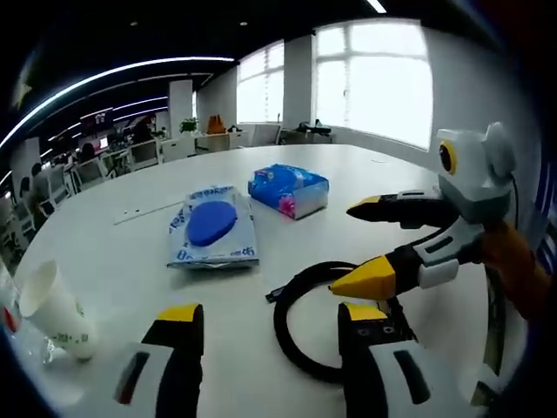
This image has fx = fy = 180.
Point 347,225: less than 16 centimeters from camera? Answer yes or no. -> No
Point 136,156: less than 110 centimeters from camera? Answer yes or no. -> No
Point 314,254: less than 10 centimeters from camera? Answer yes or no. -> No
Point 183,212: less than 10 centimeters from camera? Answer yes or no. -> No
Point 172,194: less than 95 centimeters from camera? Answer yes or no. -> Yes
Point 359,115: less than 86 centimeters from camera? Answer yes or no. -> No
